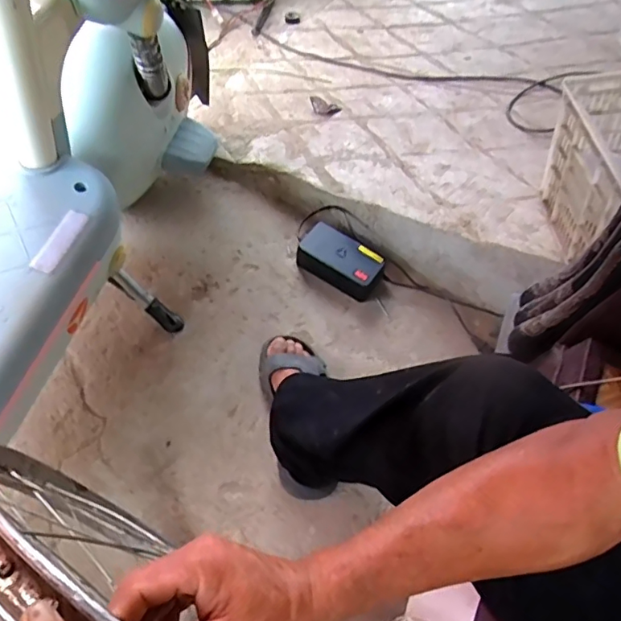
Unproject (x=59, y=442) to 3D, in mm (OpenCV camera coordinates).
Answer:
(-398, 209, 817)

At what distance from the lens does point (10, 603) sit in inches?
11.37

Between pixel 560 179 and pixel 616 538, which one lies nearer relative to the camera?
pixel 616 538

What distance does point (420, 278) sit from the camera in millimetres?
1078

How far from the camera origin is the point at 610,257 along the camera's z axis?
57.6 cm

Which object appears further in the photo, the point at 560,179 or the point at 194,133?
the point at 194,133

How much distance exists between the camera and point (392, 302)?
1020 millimetres

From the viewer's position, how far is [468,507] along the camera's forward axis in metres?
0.341

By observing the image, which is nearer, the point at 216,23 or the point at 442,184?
the point at 442,184

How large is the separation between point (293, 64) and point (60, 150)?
0.786m

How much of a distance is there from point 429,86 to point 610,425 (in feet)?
3.627

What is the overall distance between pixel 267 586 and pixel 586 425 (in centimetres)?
23.8

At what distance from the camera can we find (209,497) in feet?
2.623

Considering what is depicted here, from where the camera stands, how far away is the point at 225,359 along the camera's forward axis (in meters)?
0.917

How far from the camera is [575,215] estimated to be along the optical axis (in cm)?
84.0

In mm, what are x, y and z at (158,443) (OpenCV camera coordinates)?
(-244, 214, 829)

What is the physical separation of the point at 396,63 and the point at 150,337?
94.8cm

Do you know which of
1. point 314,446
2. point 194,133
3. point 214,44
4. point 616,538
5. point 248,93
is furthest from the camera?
point 214,44

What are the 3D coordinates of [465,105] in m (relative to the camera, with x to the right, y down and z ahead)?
(0.351, -0.464, 1.167)

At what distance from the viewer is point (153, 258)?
3.342ft

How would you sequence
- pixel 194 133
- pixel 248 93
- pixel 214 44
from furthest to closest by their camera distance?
pixel 214 44 > pixel 248 93 > pixel 194 133

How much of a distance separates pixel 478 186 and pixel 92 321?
0.779 metres

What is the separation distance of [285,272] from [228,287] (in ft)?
0.382
